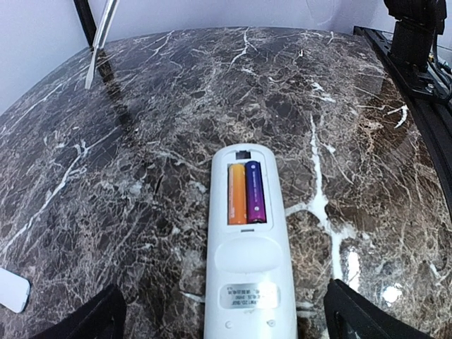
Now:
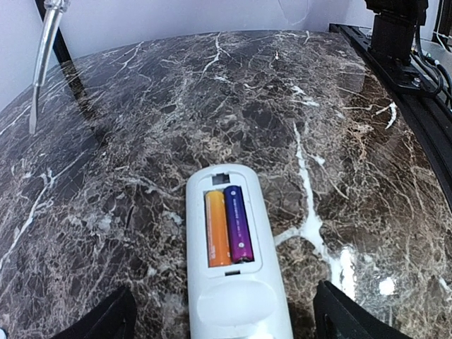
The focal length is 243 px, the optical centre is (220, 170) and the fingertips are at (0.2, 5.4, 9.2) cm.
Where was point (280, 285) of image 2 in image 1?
[287, 247]
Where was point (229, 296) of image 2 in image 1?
[243, 248]
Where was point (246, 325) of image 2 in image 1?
[255, 273]
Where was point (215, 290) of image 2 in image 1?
[231, 243]
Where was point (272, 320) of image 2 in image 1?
[278, 272]
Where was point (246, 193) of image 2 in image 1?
[264, 168]
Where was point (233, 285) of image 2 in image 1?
[247, 240]
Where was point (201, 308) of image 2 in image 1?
[218, 258]
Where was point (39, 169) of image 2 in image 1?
[72, 141]
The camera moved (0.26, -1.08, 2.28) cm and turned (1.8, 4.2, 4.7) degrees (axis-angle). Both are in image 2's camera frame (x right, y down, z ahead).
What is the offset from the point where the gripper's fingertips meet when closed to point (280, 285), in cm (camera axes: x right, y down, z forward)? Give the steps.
Same point in image 1: (287, 247)
Lens distortion: too large to triangulate
Estimated depth ~ 9.5 cm
Right of the camera ~ 2.6 cm
Down from the camera ~ 5.0 cm
Offset = (right, down, depth) - fingertips = (2.6, 5.0, 9.5) - (0.2, 5.4, 9.2) = (2.4, -0.4, 0.3) cm
If I closed now, would that point be between the fingertips? maybe
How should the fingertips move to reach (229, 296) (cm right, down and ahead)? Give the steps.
Same point in image 1: (243, 248)
Lens distortion: too large to triangulate
Estimated depth ~ 9.2 cm
Right of the camera ~ 0.4 cm
Down from the camera ~ 5.3 cm
Offset = (right, down, depth) - fingertips = (0.4, 5.3, 9.2) - (0.2, 5.4, 9.2) = (0.2, -0.1, 0.0) cm
If I closed now, would that point be between the fingertips? yes
